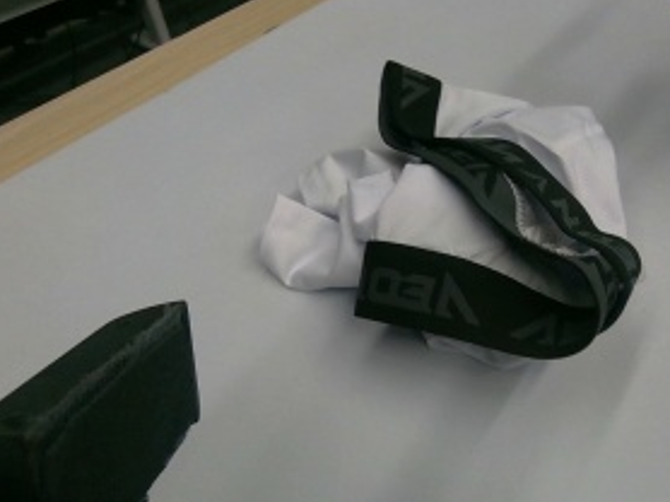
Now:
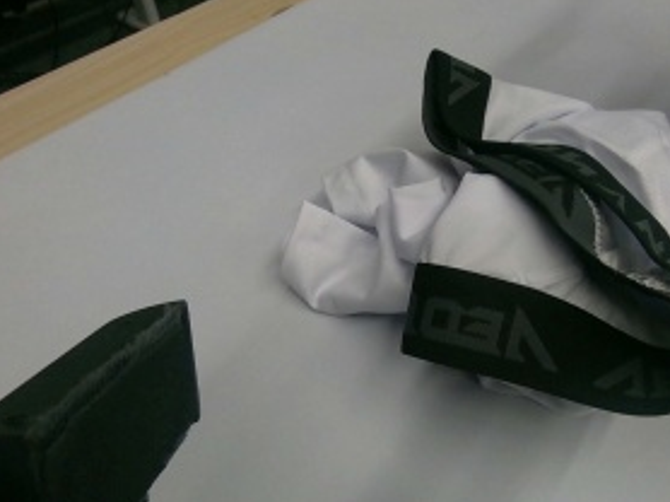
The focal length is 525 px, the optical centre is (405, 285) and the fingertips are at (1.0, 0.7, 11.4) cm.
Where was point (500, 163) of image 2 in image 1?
[437, 155]
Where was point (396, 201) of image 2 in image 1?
[353, 191]
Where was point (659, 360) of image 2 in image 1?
[571, 316]
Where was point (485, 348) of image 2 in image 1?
[419, 308]
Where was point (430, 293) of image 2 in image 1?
[375, 264]
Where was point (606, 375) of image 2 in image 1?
[522, 327]
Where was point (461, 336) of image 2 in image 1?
[400, 298]
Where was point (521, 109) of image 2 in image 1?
[468, 109]
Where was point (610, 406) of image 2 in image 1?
[523, 352]
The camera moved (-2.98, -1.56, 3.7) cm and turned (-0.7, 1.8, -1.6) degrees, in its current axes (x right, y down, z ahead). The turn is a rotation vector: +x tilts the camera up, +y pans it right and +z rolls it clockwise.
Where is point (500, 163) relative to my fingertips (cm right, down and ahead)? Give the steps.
Same point in image 1: (437, 155)
Lens distortion: small
With the camera's turn undone = (437, 155) rotated by (0.7, -1.8, 1.6) degrees = (424, 149)
Shift in x = 424 − 500 = -76 px
Pixels from centre = 424 − 405 = 19 px
Depth = (focal length × move right − pixels from centre × move ahead) ÷ shift = (525 × (-2.98) − 19 × 3.7) ÷ (-76) = (-1564.5 − 70.3) ÷ (-76) = -1634.8 ÷ (-76) = 21.5 cm
Right of the camera = (x − centre x) × depth ÷ focal length = (500 − 405) × 21.5 ÷ 525 = 3.9 cm
Down from the camera = (y − centre y) × depth ÷ focal length = (163 − 285) × 21.5 ÷ 525 = -5.0 cm
From the fingertips = (right, down, depth) − fingertips = (3.9, -5.0, 21.5) − (1.0, 0.7, 11.4) = (2.9, -5.7, 10.1) cm
Would closing now pinch that exact spot? no
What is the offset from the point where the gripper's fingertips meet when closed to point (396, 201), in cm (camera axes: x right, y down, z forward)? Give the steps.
Same point in image 1: (353, 191)
Lens distortion: small
With the camera's turn undone = (353, 191) rotated by (0.7, -1.8, 1.6) degrees = (339, 182)
Shift in x = 339 − 396 = -57 px
Pixels from centre = 339 − 405 = -66 px
Depth = (focal length × move right − pixels from centre × move ahead) ÷ shift = (525 × (-2.98) − (-66) × 3.7) ÷ (-57) = (-1564.5 − (-244.2)) ÷ (-57) = -1320.3 ÷ (-57) = 23.2 cm
Right of the camera = (x − centre x) × depth ÷ focal length = (396 − 405) × 23.2 ÷ 525 = -0.4 cm
Down from the camera = (y − centre y) × depth ÷ focal length = (201 − 285) × 23.2 ÷ 525 = -3.7 cm
From the fingertips = (right, down, depth) − fingertips = (-0.4, -3.7, 23.2) − (1.0, 0.7, 11.4) = (-1.4, -4.4, 11.8) cm
Would closing now pinch that exact spot? no
